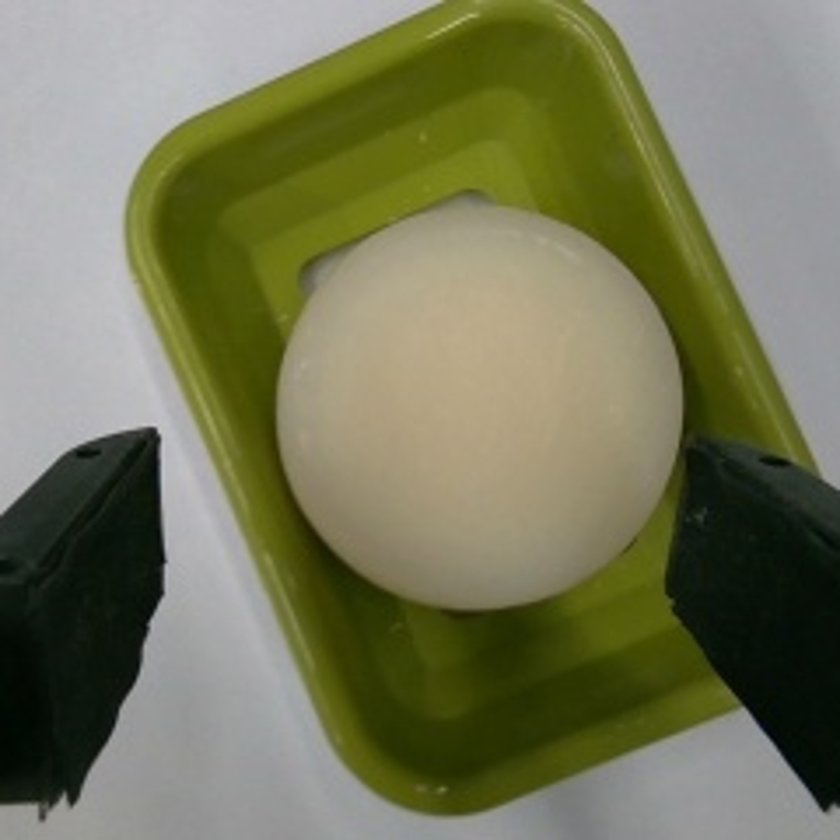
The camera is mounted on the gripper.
> will need to grip the round cream-white ball, how wide is it
A) 11.1cm B) 6.3cm
B
> Find the distance between the small green rectangular dish and the camera.
A) 14.8cm B) 10.0cm C) 22.0cm
A
> Could you work out the distance between the small green rectangular dish at x=215, y=246 and the round cream-white ball at x=481, y=407?
A) 6.4cm B) 3.0cm
A
> In this picture, how far from the camera is the round cream-white ball?
A) 48.2cm B) 23.7cm C) 98.1cm D) 11.6cm
D
